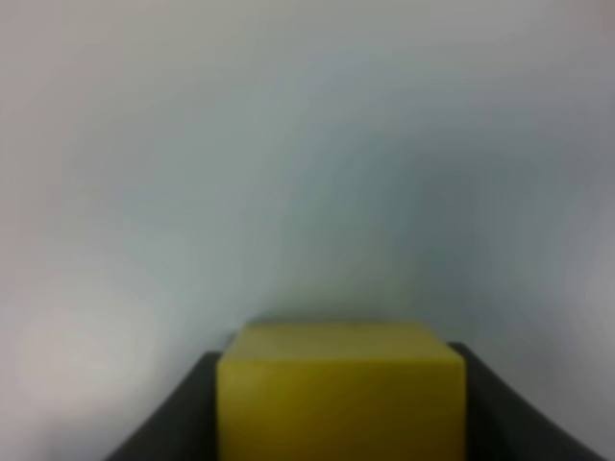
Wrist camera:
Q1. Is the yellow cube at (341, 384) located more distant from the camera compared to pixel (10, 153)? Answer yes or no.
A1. no

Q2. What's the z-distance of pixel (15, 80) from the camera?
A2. 5.2 in from the camera.

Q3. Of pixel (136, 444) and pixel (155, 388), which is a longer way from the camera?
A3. Pixel (155, 388), it's more distant.

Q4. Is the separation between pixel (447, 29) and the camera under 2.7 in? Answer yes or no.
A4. no

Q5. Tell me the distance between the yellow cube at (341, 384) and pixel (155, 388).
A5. Somewhere around 2.2 in.

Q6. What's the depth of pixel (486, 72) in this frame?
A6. It's roughly 5.6 in from the lens.

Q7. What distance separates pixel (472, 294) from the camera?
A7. It's roughly 5.5 in from the lens.

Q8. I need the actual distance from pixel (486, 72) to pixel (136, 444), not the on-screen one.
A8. I'd say 4.4 in.

